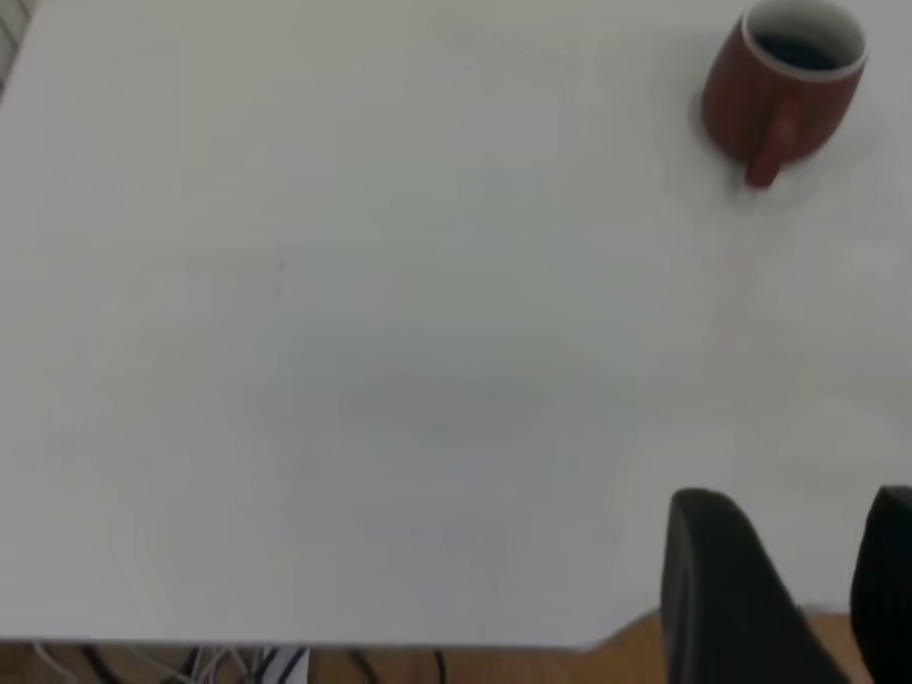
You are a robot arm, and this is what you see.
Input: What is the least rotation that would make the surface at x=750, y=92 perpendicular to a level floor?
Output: 0°
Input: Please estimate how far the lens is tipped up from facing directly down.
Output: 28°
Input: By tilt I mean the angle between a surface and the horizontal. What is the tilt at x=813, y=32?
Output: 29°
